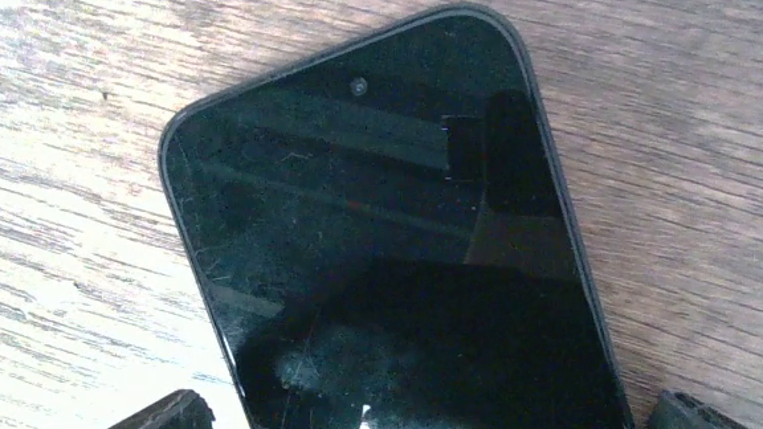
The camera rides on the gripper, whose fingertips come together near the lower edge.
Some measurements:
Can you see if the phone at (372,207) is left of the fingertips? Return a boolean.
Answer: True
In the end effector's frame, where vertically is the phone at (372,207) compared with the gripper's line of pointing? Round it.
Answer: 4cm up.
